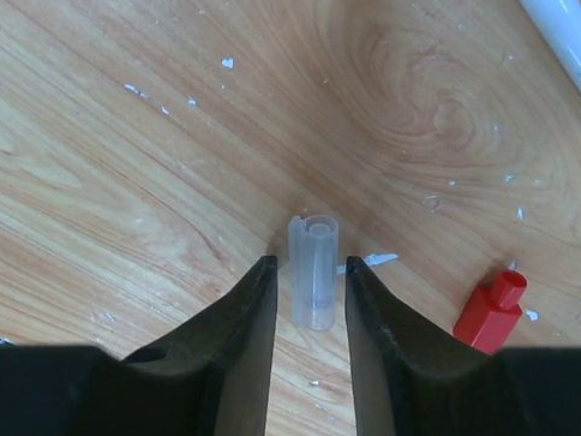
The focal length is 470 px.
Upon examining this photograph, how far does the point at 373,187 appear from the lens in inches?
5.29

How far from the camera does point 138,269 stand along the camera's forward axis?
0.512ft

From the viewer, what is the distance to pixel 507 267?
0.491ft

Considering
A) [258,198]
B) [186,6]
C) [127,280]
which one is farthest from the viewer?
[127,280]

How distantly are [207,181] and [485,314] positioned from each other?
0.097 m

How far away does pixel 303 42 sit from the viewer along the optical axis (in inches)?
4.39

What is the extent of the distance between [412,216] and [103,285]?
0.104 m

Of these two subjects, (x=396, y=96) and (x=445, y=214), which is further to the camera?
(x=445, y=214)

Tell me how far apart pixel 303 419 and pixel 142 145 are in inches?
5.41

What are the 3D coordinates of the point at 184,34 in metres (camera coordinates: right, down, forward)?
(-0.025, -0.044, 0.112)

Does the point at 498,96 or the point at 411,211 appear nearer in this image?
the point at 498,96

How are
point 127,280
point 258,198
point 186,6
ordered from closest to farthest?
point 186,6 < point 258,198 < point 127,280

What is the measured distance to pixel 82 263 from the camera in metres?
0.156

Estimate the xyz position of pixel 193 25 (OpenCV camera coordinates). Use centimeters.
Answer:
(-2.3, -4.6, 11.1)

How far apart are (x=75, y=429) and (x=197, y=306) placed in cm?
13.5

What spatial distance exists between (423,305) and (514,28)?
0.093m

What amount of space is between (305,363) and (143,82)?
0.385 feet

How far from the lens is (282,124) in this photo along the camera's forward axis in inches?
4.89

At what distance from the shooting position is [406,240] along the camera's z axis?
14.5 centimetres

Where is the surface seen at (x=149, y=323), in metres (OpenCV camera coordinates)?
(-0.050, 0.038, 0.171)

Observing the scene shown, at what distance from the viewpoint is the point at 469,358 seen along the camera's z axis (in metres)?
0.072

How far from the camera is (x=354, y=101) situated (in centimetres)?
12.0

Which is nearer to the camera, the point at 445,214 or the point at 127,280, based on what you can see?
the point at 445,214
